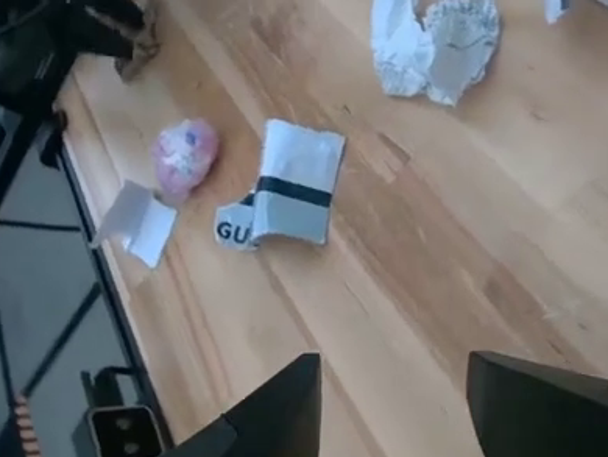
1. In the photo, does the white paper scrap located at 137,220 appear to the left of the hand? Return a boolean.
true
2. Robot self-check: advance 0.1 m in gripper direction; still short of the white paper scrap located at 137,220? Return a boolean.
true
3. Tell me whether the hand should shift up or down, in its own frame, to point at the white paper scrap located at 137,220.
down
